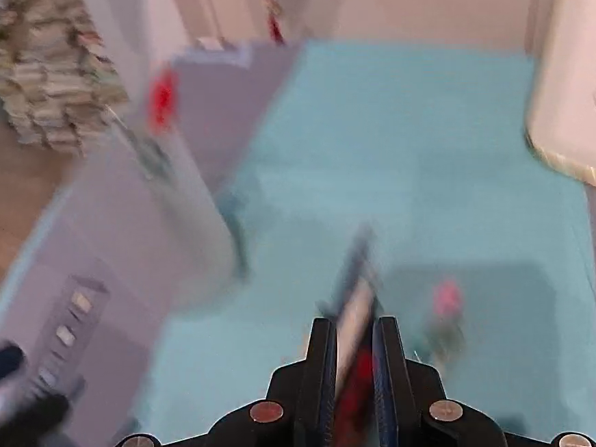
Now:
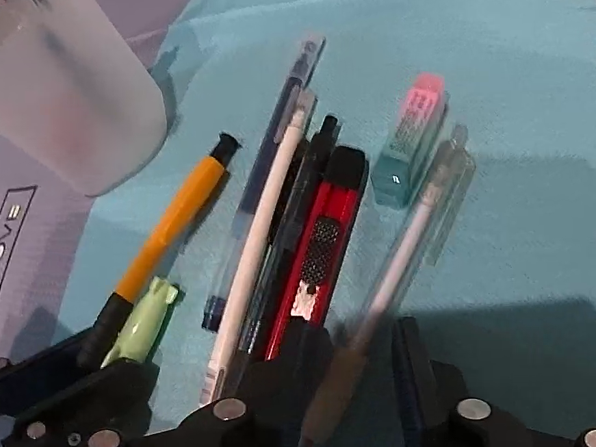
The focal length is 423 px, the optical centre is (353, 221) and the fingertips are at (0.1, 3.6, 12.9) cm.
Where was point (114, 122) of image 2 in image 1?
[193, 258]
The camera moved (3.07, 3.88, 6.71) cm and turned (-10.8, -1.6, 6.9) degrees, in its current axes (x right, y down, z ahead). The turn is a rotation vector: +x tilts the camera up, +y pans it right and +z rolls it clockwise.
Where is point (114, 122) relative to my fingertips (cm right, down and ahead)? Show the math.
In image 1: (193, 258)
Lens distortion: too large to triangulate
Depth: about 16.1 cm
Right of the camera: about -10.5 cm
Down from the camera: about -4.4 cm
From the fingertips = (right, down, depth) - fingertips = (-10.5, -4.4, 16.1) - (0.1, 3.6, 12.9) = (-10.6, -8.0, 3.2) cm
If I closed now, would that point be between the fingertips? no
